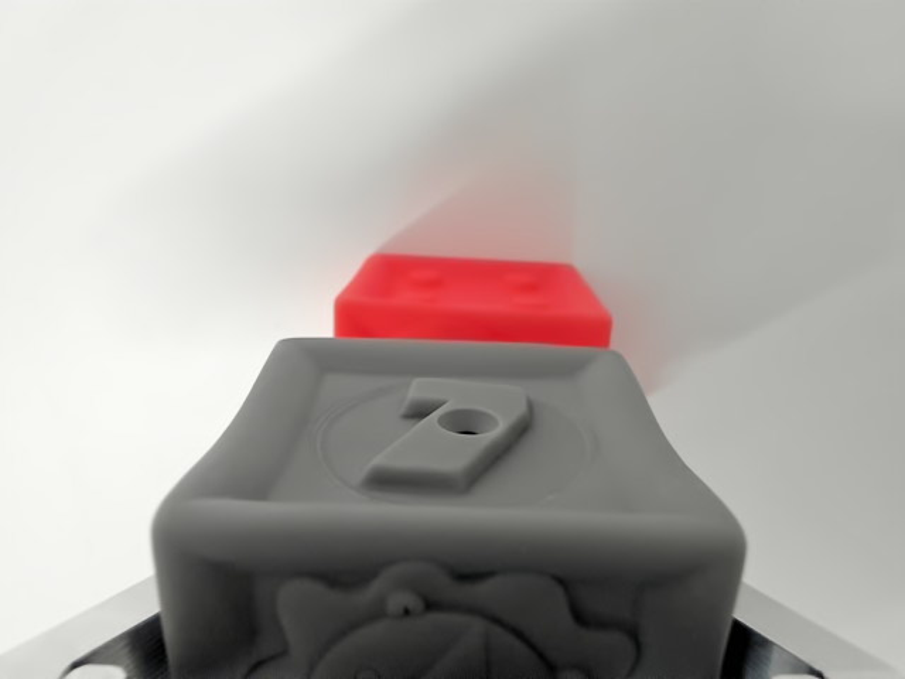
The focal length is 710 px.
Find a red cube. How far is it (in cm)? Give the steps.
Position in the image: (400, 296)
Edges: (340, 294), (601, 304)
Size in pixels = √((601 - 340)² + (304 - 294)²) = 261 px
True size ≈ 5.3 cm
Distance = focal length · true size / size in pixels = 710 · 5.3 / 261 = 14.4 cm
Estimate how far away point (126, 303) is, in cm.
19.1
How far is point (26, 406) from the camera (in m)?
0.20
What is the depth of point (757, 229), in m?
0.18
